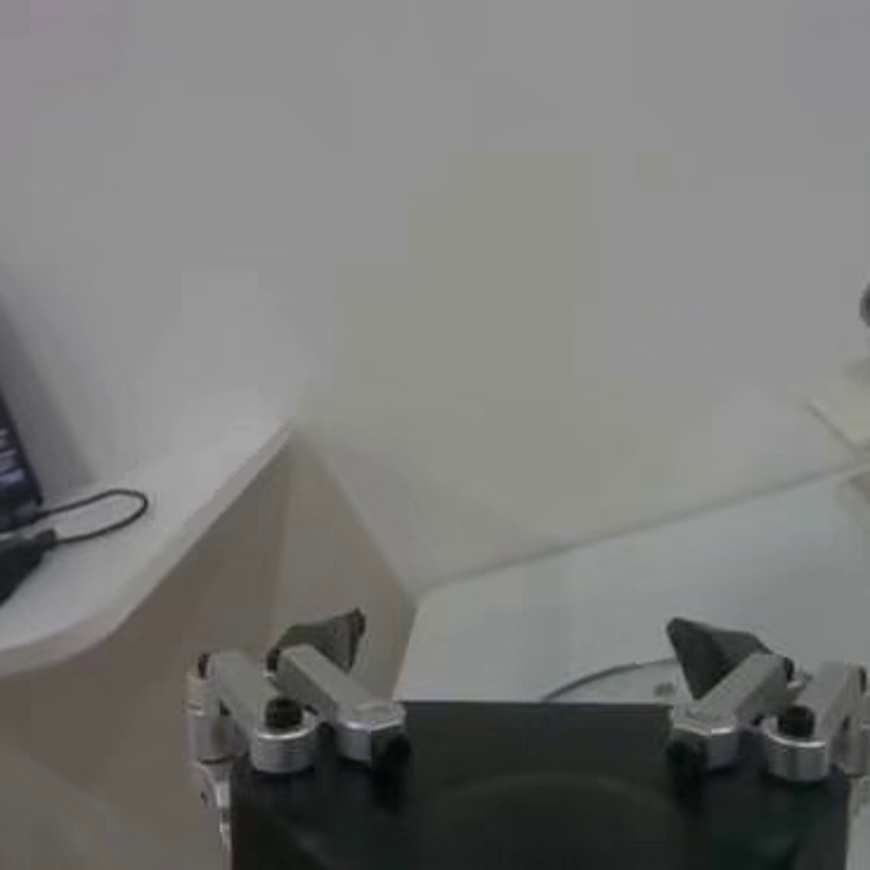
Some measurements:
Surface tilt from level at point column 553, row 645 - 0°
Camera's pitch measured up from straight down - 74°
